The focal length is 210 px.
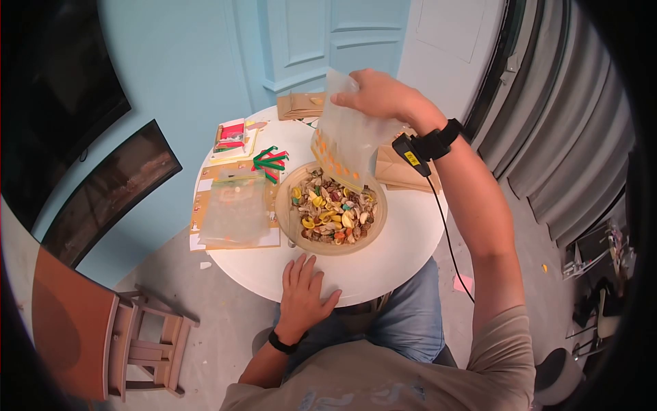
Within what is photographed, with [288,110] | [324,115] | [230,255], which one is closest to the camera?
[324,115]

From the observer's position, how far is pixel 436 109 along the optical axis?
8.67 inches

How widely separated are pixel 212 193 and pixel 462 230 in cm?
65.0

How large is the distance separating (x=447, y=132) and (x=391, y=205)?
41.4 centimetres

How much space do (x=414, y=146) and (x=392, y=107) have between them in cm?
6.6

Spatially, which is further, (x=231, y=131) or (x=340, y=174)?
(x=231, y=131)

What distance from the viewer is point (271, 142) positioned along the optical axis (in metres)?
0.770

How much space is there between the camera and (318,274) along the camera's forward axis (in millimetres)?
461

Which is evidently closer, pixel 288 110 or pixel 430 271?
pixel 430 271

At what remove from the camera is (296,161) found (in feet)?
2.331

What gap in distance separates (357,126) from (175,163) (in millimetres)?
1016

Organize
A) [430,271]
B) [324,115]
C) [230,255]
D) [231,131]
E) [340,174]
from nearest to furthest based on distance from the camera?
[324,115], [340,174], [230,255], [430,271], [231,131]

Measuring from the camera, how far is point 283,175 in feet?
2.183

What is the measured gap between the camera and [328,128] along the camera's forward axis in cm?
38.8

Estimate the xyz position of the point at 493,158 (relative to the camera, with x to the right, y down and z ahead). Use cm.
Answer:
(163.6, -39.3, 146.4)

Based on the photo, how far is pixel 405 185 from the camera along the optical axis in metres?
0.618

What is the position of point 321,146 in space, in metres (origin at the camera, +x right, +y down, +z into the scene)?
(0.000, -0.113, 0.434)

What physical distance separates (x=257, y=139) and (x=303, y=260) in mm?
525

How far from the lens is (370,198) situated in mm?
557

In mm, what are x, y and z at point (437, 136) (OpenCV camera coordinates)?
(144, -78, 224)

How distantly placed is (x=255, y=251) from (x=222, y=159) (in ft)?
1.272

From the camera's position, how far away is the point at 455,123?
21.7 cm
